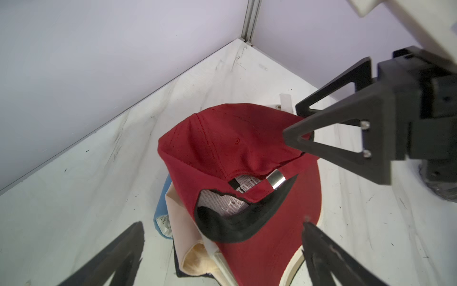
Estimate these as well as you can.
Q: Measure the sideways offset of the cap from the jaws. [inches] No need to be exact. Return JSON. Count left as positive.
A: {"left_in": -1}
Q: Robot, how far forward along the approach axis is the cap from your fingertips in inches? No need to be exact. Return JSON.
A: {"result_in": 3}
